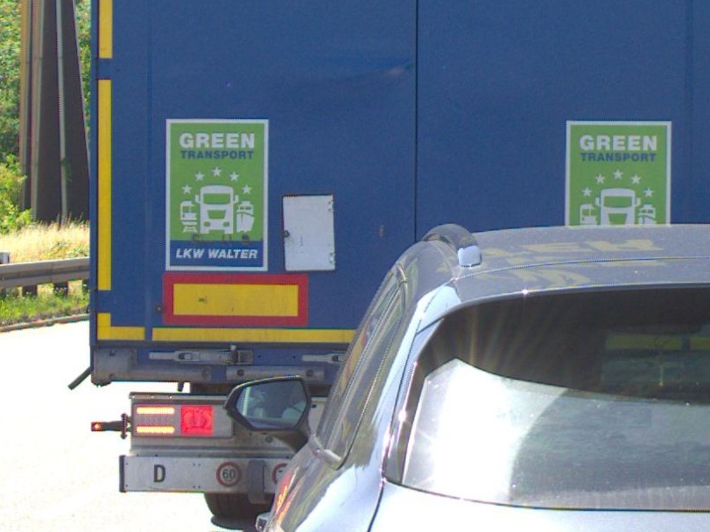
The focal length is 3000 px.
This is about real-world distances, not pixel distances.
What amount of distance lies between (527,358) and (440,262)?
1278 mm

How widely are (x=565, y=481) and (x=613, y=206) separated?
283 inches

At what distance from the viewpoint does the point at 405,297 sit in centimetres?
609

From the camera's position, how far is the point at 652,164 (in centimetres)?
1145

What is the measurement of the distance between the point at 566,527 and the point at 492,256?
169cm

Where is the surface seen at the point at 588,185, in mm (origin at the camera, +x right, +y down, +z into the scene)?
(893, -309, 11469)

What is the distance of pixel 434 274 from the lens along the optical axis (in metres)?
5.73

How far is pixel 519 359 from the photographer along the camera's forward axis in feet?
15.2

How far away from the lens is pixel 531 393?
4.66 metres

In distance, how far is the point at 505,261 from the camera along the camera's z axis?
549 centimetres

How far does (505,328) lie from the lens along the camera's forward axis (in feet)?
15.4

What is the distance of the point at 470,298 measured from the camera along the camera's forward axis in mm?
5140

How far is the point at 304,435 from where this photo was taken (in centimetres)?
707

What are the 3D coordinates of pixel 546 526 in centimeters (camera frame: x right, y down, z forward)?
(27, 37, 429)

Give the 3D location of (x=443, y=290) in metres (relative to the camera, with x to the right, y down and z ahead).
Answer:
(0.16, 0.04, 5.32)
